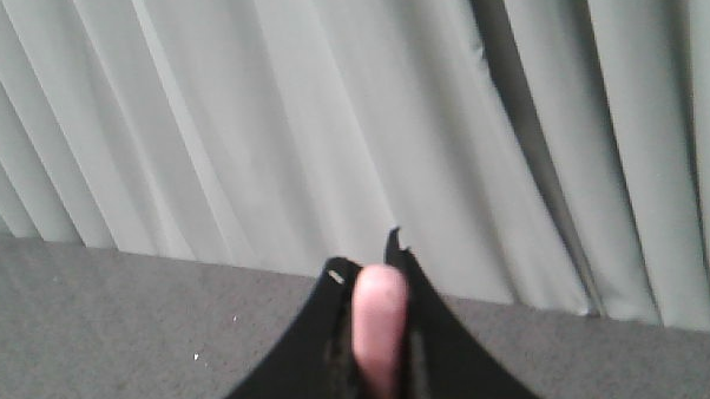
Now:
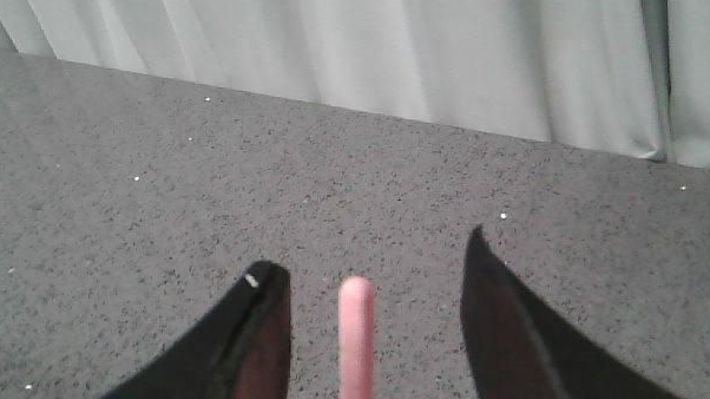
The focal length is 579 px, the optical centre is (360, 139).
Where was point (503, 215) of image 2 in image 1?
hidden
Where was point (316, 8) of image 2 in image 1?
[328, 210]
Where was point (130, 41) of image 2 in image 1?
[182, 236]
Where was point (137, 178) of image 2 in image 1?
[196, 356]
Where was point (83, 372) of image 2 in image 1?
out of view
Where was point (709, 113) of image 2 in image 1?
[617, 281]
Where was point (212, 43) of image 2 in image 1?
[249, 236]
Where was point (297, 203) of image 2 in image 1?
hidden
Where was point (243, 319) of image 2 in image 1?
on the gripper
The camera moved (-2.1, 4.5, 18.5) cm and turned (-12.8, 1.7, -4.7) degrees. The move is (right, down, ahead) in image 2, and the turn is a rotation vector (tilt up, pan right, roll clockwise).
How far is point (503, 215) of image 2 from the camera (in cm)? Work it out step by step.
Same point in image 1: hidden, so can't triangulate
Estimated depth ≈ 44.4 cm
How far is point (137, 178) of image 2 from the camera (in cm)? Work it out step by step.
Same point in image 1: (196, 356)
Lens distortion: small
With the camera's turn undone = (196, 356) rotated by (12.8, -1.7, 4.7) degrees = (175, 205)
Disparity in x = 175 - 137 = 38 px
Pixels from centre = 175 - 360 = -185 px
Depth = (focal length × move right - pixels from centre × move ahead) / disparity = (579 × (-2.1) - (-185) × 18.5) / 38 = (-1215.9 - (-3422.5)) / 38 = 2206.6 / 38 = 58.1 cm
